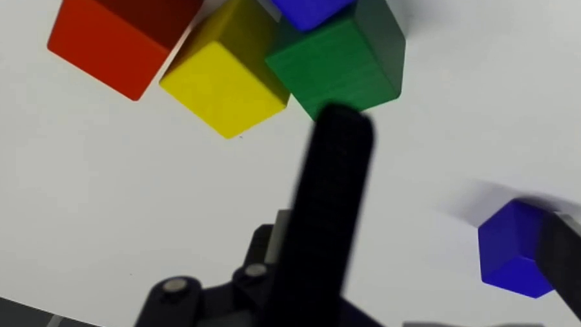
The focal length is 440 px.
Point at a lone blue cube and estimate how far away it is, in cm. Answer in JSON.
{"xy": [514, 252], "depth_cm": 31.8}
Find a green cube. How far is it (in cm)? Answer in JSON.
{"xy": [343, 61], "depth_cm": 20.4}
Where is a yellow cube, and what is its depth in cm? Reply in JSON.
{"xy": [227, 78], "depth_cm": 22.4}
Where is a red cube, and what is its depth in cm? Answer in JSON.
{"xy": [124, 20], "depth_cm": 20.7}
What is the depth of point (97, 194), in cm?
43.5
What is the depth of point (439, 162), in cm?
32.2
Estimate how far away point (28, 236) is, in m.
0.536
